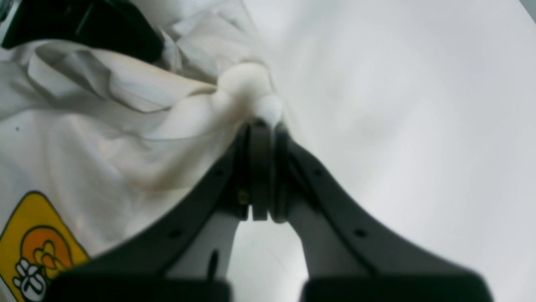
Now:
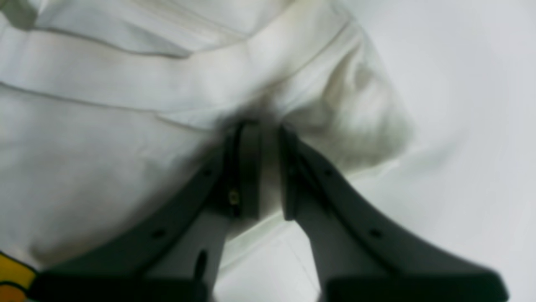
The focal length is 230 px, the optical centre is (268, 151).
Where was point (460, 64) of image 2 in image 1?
[363, 104]
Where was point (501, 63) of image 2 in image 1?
[392, 99]
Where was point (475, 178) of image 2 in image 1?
[390, 178]
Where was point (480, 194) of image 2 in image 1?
[396, 189]
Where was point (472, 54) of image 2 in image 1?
[370, 97]
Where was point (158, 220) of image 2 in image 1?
on the gripper
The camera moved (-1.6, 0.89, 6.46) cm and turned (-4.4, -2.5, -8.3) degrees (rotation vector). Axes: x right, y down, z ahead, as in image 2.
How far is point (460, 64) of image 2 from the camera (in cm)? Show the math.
Match in image 1: (363, 104)
Lens distortion: small
Without the rotation = (363, 104) rotated by (4.4, 2.5, 8.3) degrees = (384, 100)
Shift in x = 384 - 460 = -76 px
Pixels from centre = 384 - 268 = 116 px
Depth = (focal length · move right - pixels from centre · move ahead) / shift = (230 · (-1.6) - 116 · 6.46) / (-76) = (-368 - 749.36) / (-76) = -1117.36 / (-76) = 14.7 cm
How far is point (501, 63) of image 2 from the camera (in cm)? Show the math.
Match in image 1: (392, 99)
Lens distortion: small
Without the rotation = (392, 99) rotated by (4.4, 2.5, 8.3) degrees = (415, 99)
Shift in x = 415 - 501 = -86 px
Pixels from centre = 415 - 268 = 147 px
Depth = (focal length · move right - pixels from centre · move ahead) / shift = (230 · (-1.6) - 147 · 6.46) / (-86) = (-368 - 949.62) / (-86) = -1317.62 / (-86) = 15.3 cm
